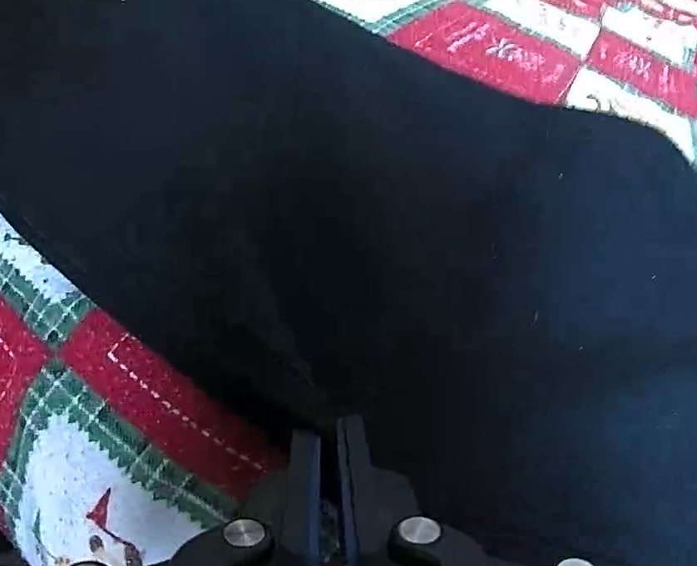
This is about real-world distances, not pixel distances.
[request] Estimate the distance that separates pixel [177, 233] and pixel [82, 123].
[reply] ~6.8 centimeters
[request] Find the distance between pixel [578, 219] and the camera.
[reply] ~15.9 centimeters
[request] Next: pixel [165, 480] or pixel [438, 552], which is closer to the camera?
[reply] pixel [438, 552]
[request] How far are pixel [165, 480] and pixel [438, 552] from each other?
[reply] ~8.0 centimeters
